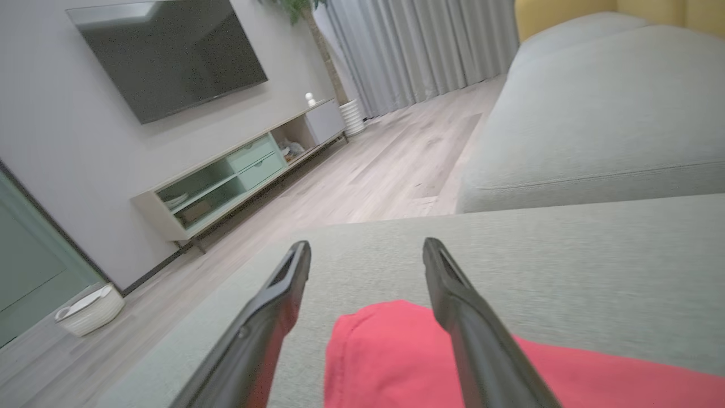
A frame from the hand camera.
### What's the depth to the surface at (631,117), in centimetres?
Roughly 41.2 centimetres.

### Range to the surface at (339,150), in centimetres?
Roughly 295.0 centimetres.

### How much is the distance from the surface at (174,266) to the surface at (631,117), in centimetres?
Roughly 231.0 centimetres.

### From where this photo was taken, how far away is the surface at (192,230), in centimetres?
Roughly 183.1 centimetres.

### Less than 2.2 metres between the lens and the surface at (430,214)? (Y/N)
Y.

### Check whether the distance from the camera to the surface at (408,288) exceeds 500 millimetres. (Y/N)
N.

